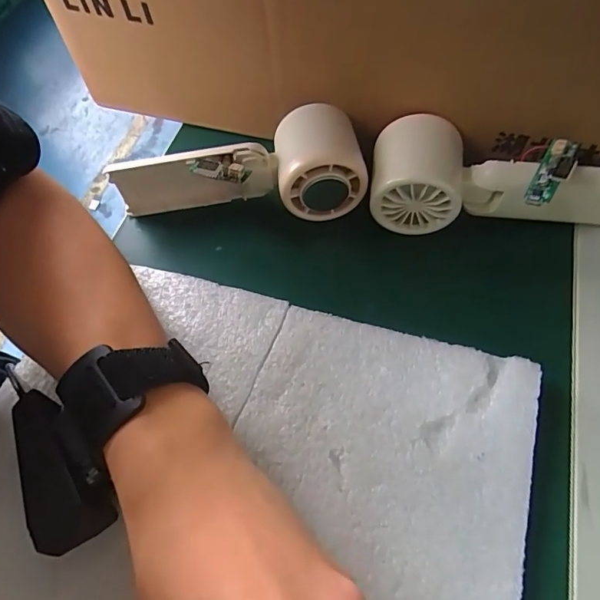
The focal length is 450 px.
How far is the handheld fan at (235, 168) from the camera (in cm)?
29.6
